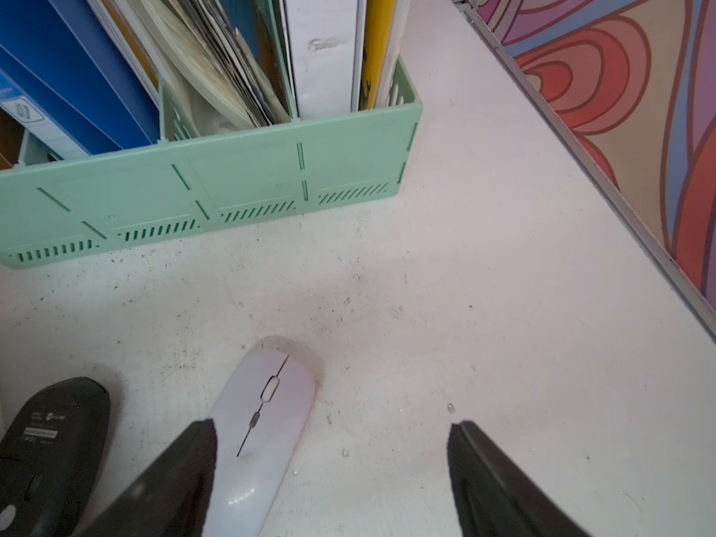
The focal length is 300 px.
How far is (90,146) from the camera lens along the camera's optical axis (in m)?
0.183

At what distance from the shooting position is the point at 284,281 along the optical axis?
24.1cm

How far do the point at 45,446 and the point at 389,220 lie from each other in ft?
0.898

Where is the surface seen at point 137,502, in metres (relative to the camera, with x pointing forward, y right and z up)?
(0.061, -0.047, -0.046)

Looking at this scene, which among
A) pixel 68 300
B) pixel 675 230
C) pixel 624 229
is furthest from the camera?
pixel 675 230

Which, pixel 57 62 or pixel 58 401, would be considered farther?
pixel 58 401

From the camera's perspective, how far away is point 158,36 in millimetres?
172

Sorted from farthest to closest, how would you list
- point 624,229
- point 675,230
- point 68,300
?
point 675,230 → point 624,229 → point 68,300

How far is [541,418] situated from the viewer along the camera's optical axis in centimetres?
21.8

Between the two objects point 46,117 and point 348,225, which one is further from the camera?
point 348,225

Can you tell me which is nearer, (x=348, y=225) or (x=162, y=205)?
(x=162, y=205)

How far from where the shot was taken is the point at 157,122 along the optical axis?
213mm

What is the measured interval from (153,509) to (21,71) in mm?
209

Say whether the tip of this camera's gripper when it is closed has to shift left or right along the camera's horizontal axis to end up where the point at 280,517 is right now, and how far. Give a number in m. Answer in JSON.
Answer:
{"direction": "left", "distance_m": 0.043}

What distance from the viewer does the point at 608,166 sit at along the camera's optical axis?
1.197 feet

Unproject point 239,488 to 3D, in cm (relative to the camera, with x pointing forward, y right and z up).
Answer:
(18.1, -7.4, -12.7)

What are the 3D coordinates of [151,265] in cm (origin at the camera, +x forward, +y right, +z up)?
(23.7, -17.1, 0.2)

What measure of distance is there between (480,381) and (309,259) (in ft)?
0.512

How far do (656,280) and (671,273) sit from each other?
75mm

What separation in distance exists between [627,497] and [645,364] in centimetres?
8.8

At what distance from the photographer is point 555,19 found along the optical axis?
372mm

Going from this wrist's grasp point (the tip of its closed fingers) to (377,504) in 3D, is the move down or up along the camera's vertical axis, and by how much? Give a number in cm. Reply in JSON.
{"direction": "down", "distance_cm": 8.8}

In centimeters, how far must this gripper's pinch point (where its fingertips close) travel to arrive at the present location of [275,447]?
11.4

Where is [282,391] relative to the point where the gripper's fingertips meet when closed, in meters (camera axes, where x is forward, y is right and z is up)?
(0.101, -0.045, -0.025)

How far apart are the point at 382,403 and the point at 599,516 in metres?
0.147

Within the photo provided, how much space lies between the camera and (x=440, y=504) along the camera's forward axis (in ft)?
0.635

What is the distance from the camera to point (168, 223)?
22.9cm
